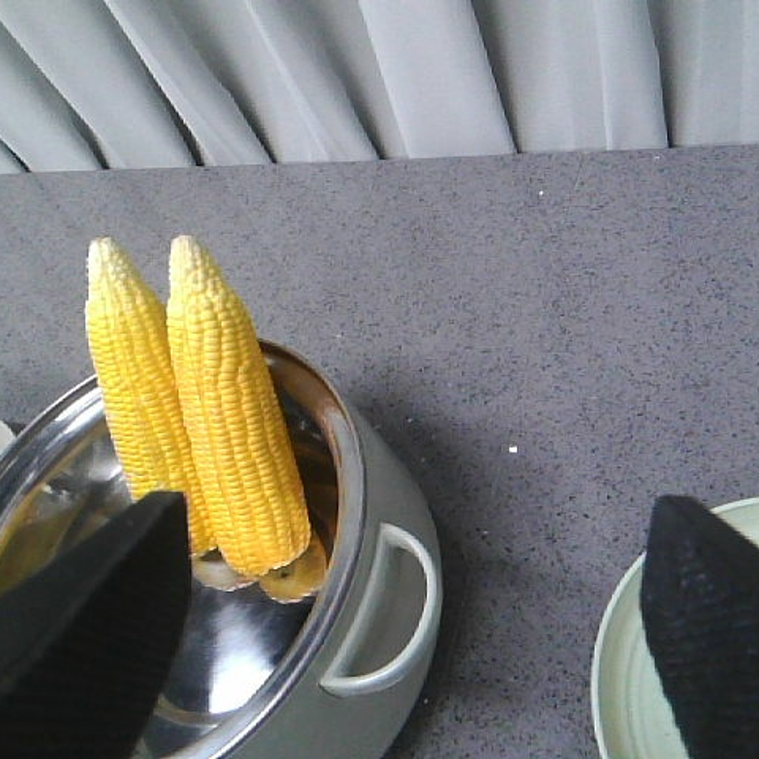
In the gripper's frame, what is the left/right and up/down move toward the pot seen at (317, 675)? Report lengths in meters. left 0.042 meters and down 0.162 meters
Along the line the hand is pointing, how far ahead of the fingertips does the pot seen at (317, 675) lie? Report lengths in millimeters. 149 millimeters
